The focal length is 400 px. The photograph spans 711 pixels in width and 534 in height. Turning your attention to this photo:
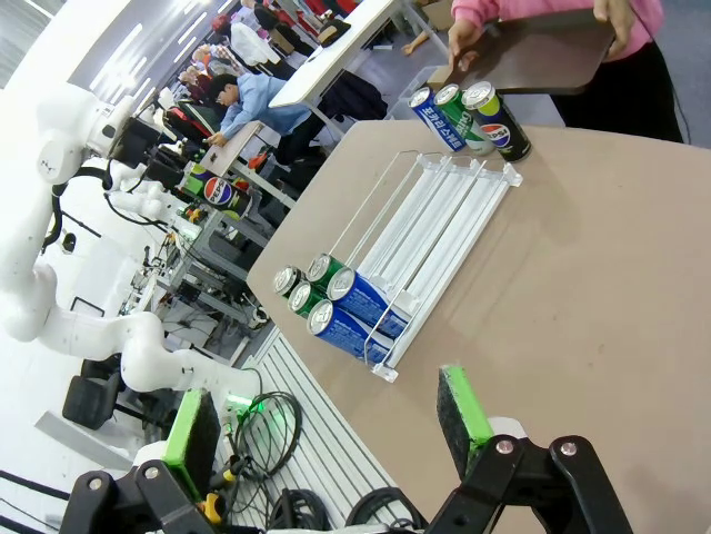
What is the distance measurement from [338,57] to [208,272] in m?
1.898

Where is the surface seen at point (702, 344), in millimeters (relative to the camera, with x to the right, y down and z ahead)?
(354, 69, 298)

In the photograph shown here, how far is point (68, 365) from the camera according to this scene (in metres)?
2.918

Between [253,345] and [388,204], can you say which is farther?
[253,345]

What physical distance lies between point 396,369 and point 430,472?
0.562 feet

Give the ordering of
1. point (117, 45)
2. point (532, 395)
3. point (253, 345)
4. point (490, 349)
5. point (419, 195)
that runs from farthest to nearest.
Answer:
1. point (117, 45)
2. point (253, 345)
3. point (419, 195)
4. point (490, 349)
5. point (532, 395)

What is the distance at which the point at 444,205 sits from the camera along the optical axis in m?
0.687

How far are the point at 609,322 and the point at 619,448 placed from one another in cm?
14.4

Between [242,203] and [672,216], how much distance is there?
27.11 inches

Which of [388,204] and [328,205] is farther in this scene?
[328,205]

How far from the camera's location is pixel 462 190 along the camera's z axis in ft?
2.206

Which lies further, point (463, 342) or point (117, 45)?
point (117, 45)

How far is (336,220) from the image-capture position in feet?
3.114

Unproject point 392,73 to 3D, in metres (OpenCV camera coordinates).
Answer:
(0.351, -1.945, 3.538)

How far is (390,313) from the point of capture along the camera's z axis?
0.577 metres

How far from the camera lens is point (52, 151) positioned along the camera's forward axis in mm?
522

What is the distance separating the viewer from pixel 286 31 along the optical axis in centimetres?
351.1

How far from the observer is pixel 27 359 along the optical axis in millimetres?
2560

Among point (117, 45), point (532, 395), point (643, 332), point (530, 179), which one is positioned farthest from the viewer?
point (117, 45)

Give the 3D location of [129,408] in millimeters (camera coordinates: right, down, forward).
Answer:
(-2027, 1178, 3086)

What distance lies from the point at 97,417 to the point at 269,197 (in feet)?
7.875

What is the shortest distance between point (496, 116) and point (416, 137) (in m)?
0.346

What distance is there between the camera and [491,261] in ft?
1.850
